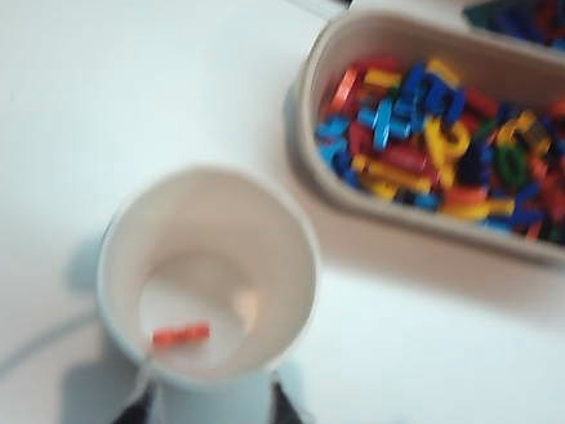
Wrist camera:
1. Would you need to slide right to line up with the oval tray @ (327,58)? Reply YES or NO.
YES
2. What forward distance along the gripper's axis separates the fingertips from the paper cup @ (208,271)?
roughly 14.1 cm
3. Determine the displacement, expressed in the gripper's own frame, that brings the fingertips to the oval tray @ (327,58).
right 3.5 cm; down 2.9 cm; forward 21.8 cm
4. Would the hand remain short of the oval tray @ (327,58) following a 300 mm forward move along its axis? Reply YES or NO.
NO
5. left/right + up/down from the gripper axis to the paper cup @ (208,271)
left 2.0 cm; down 10.3 cm
